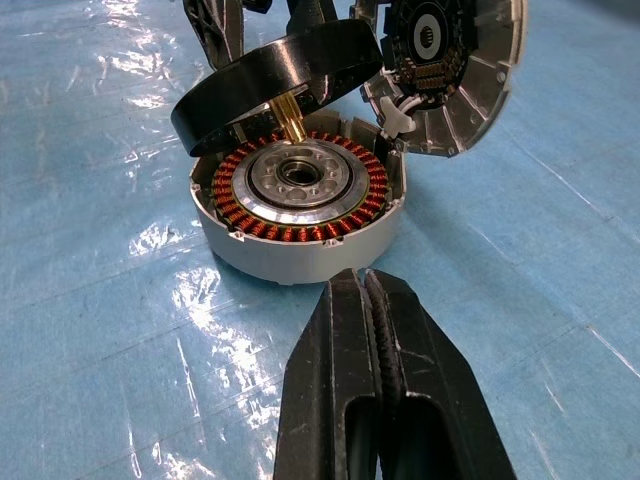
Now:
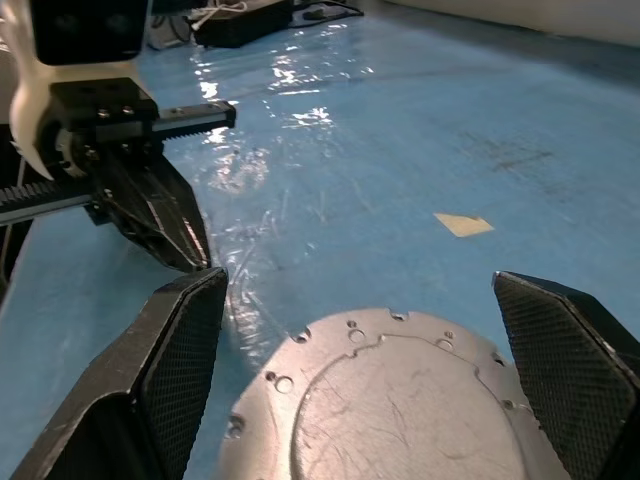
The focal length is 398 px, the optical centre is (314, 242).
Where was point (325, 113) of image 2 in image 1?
out of view
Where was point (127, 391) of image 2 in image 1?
on the gripper
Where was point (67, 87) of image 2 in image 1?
out of view
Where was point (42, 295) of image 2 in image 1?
out of view
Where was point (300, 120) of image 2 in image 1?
out of view
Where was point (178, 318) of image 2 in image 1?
on the gripper
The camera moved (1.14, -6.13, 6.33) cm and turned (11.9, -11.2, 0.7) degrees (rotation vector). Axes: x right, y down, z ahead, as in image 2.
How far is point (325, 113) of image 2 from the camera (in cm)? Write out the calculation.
Match in image 1: out of view, so can't triangulate
Estimated depth ≈ 43.4 cm
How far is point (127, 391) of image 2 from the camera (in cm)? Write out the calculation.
Match in image 1: it moves with the camera, so can't triangulate
Estimated depth ≈ 5.8 cm
